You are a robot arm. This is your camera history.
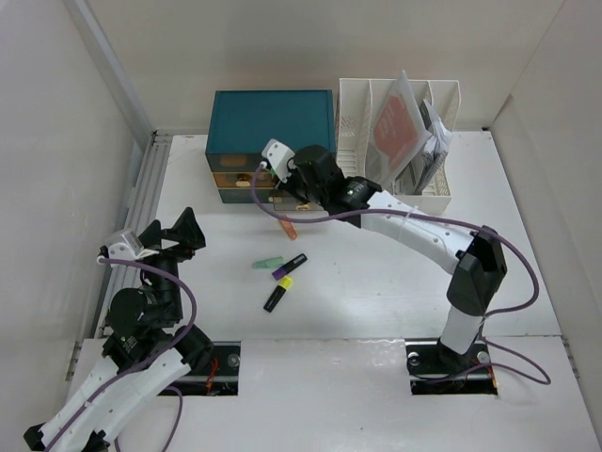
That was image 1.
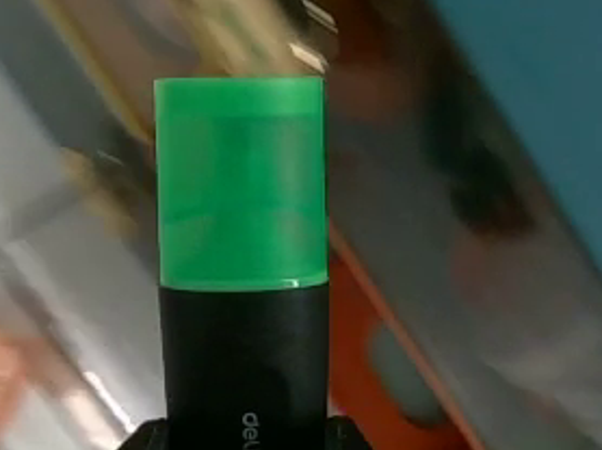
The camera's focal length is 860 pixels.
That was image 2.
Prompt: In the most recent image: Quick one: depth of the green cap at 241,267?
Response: Looks like 12.6 centimetres.

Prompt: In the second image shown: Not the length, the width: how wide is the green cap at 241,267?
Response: Around 2.5 centimetres, I'd say.

